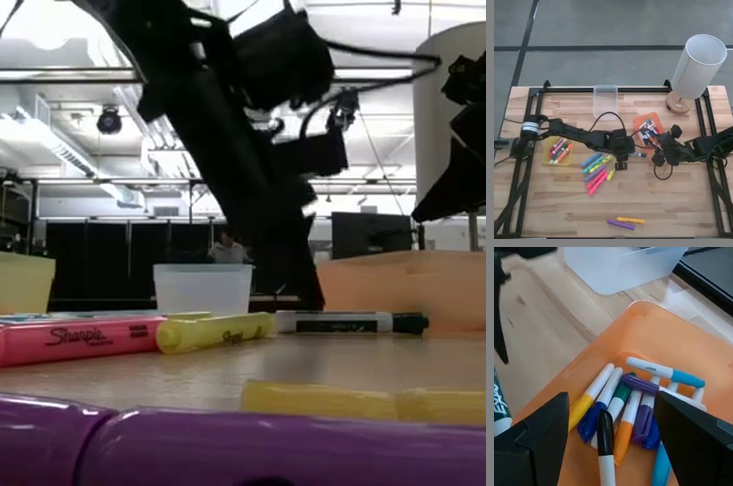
distance point (561, 339) to the orange bin located at (719, 374) (m) = 0.178
the orange bin located at (719, 374) or the black-capped marker located at (604, 435) in front = black-capped marker
line length point (659, 270) to the black-capped marker located at (604, 435) (m) = 0.292
